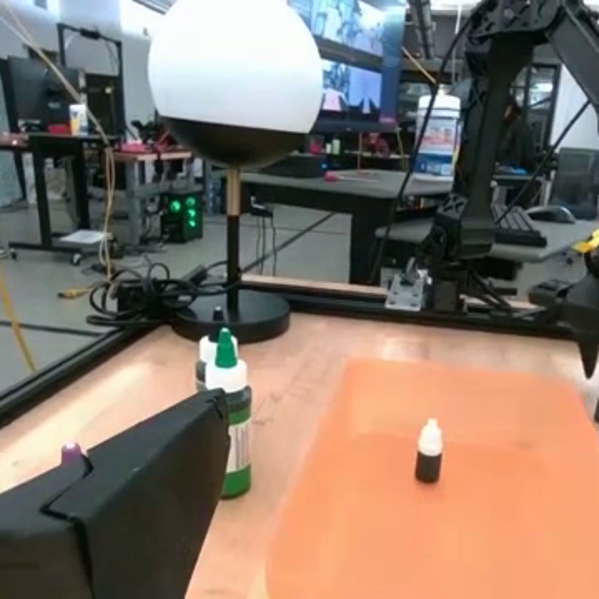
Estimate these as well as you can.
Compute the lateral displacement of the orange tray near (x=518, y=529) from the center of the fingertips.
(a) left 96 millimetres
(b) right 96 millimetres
(b) right 96 millimetres
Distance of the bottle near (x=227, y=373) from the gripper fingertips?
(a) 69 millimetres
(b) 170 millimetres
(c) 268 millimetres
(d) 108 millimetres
(c) 268 millimetres
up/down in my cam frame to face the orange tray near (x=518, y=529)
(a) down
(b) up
(a) down
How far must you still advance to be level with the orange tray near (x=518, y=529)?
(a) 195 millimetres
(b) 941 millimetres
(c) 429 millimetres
(a) 195 millimetres
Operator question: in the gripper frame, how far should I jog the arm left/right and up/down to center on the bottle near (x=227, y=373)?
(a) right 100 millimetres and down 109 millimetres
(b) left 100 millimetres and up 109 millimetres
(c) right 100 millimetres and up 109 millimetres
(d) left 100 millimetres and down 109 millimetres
(d) left 100 millimetres and down 109 millimetres
